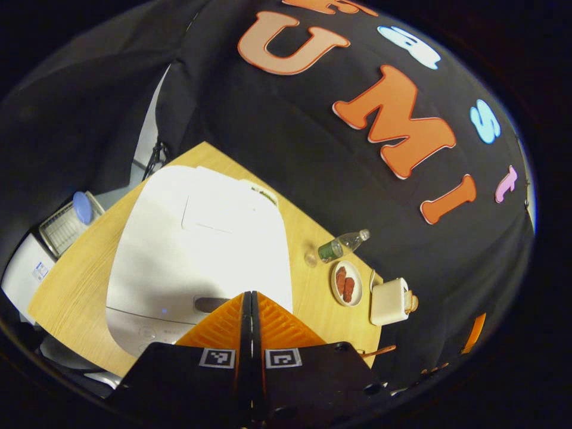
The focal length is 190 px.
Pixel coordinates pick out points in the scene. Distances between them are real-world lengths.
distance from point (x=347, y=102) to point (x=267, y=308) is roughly sixty-one centimetres
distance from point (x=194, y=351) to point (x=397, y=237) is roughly eighty-five centimetres
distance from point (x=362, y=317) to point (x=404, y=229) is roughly forty-five centimetres
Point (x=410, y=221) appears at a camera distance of sixty-five centimetres.
